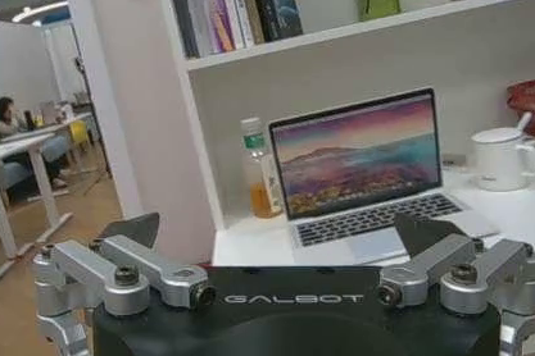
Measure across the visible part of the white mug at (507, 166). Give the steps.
True span ≈ 10.6 cm
Edges: (503, 129), (510, 190)
Span in pixels = sqrt((510 - 503)^2 + (190 - 129)^2) = 61 px
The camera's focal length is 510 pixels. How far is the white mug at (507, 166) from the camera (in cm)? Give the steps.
Depth = focal length * true span / span in pixels = 510 * 10.6 / 61 = 88.6 cm
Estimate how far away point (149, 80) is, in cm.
118.6
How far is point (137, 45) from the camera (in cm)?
117.6
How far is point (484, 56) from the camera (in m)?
1.194
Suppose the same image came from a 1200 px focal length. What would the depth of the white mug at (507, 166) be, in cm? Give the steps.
Depth = focal length * true span / span in pixels = 1200 * 10.6 / 61 = 208.5 cm
